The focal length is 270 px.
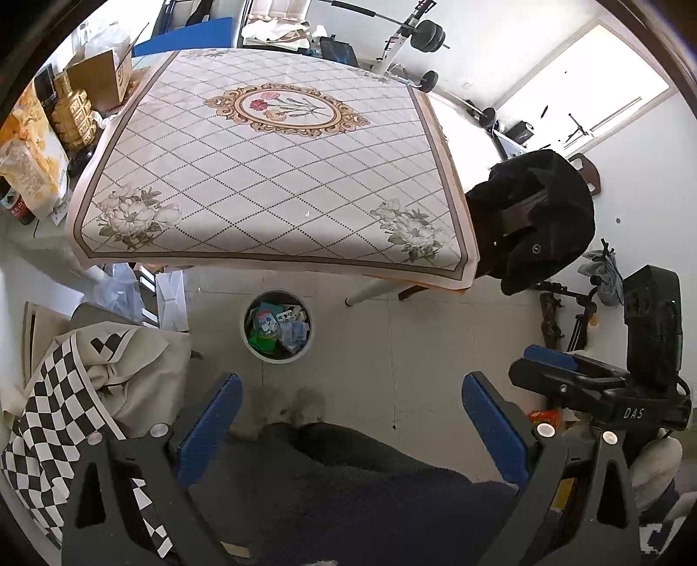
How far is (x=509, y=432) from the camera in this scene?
0.238 ft

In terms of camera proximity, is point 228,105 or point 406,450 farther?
point 406,450

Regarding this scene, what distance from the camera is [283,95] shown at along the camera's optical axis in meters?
0.502

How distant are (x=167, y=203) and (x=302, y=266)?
0.900ft

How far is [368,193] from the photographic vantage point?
50.9 cm

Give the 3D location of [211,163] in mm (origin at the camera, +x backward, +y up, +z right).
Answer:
(-400, 242, -257)

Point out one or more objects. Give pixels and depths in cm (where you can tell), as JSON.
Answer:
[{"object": "black coat", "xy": [536, 218], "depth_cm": 89.4}, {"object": "table", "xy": [279, 174], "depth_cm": 44.6}, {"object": "gold bottle", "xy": [72, 113]}, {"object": "checkered cloth", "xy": [65, 414]}, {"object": "cardboard box", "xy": [105, 76]}, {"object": "round white trash bin", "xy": [277, 328], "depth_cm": 83.1}]

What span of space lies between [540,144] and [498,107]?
1008mm

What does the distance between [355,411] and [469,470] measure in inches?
34.50

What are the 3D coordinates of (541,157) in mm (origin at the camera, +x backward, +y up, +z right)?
(-813, 586, 810)

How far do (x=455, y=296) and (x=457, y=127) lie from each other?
1.826 m

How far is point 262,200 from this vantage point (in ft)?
1.380

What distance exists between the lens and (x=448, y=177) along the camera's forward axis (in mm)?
623

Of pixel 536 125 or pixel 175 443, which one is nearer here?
pixel 175 443

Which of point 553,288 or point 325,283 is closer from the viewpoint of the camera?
point 325,283

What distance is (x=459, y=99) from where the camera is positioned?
224.8 centimetres

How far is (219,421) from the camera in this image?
8.6 cm

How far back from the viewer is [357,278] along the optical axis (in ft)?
4.201
